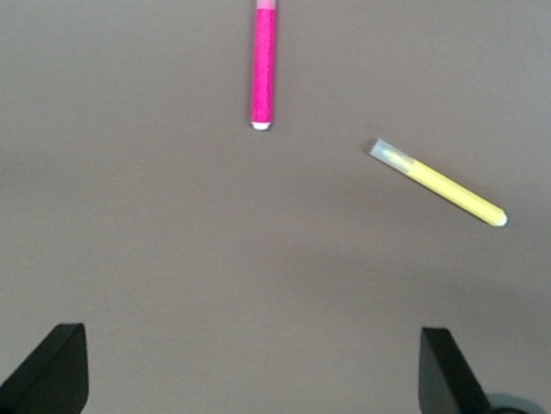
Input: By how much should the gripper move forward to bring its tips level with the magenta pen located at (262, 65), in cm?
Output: 30.9 centimetres ahead.
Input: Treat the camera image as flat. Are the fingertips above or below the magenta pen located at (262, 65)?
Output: In the camera image, the fingertips are below the magenta pen located at (262, 65).
